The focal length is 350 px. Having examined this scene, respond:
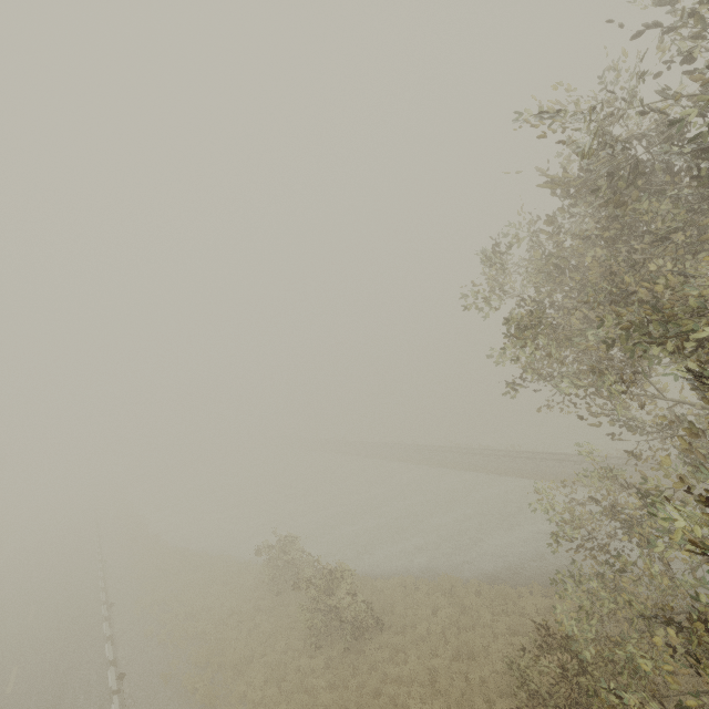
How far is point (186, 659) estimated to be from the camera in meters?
15.7

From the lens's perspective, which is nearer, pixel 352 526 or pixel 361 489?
pixel 352 526

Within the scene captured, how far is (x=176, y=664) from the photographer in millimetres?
15211

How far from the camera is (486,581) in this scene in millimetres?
17359

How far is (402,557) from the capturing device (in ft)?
69.6

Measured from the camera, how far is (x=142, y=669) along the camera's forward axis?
51.3 ft

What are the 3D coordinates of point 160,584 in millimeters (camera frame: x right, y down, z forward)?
(-12503, 14782, 22797)

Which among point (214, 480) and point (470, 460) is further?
point (214, 480)

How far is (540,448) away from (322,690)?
32.0 meters

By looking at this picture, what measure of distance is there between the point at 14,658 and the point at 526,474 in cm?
3394

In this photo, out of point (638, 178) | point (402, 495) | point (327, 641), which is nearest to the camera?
point (638, 178)

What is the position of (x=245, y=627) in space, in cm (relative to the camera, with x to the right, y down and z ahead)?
(-522, 1307, 1697)

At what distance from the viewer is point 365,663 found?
529 inches

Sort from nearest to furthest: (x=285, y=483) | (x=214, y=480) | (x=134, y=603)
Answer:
1. (x=134, y=603)
2. (x=285, y=483)
3. (x=214, y=480)

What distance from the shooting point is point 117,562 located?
28234 millimetres

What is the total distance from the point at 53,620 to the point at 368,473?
1117 inches

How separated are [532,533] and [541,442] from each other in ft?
68.6

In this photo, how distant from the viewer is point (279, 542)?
66.1 feet

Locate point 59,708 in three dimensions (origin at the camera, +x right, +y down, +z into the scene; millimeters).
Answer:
(-11679, 14002, 14023)

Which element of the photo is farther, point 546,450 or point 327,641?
point 546,450

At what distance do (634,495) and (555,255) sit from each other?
20.0ft
